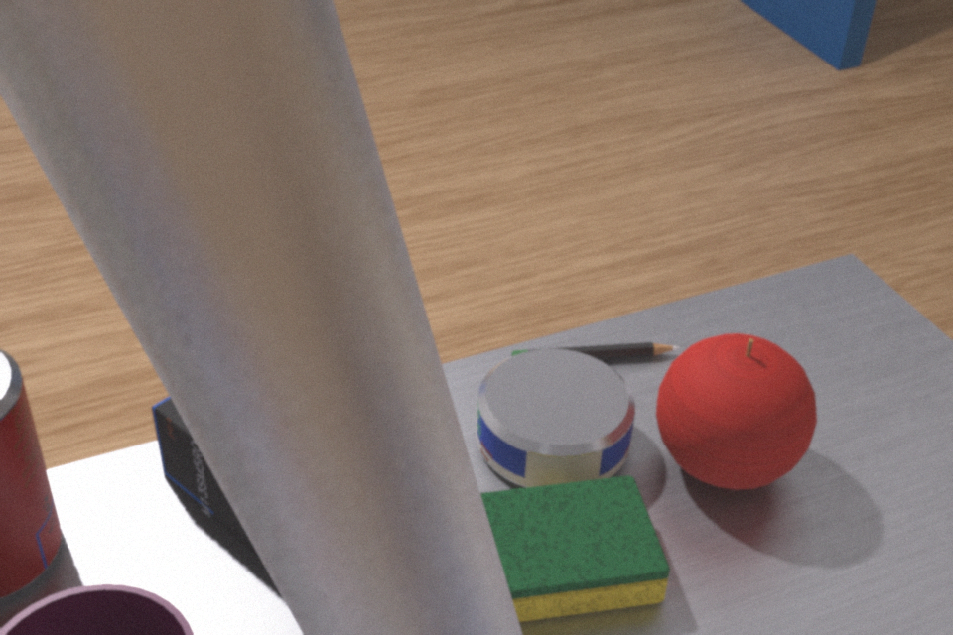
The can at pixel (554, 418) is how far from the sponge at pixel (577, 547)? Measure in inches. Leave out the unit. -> 3.2
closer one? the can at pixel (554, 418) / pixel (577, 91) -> can at pixel (554, 418)
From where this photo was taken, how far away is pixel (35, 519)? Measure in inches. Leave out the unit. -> 23.0
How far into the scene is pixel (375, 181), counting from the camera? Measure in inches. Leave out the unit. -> 7.9
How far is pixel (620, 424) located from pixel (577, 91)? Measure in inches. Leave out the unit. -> 77.7
